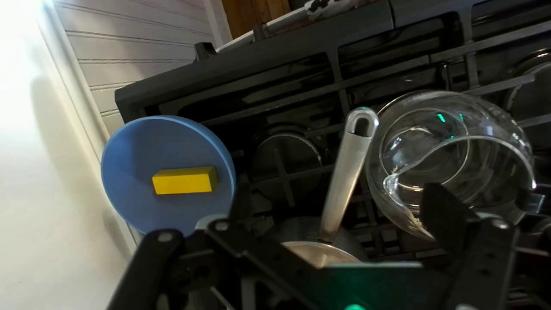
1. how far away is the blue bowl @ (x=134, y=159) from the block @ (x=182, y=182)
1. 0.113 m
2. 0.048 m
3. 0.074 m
3
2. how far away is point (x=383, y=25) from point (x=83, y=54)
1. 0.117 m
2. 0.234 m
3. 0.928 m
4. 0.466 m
4
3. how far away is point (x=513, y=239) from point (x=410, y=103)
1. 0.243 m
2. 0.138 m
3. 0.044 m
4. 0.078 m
1
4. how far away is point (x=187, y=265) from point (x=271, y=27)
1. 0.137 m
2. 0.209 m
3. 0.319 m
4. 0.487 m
4
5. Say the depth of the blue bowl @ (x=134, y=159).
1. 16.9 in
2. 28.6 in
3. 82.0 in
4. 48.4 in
1
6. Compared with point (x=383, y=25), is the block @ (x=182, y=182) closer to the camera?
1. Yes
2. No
2
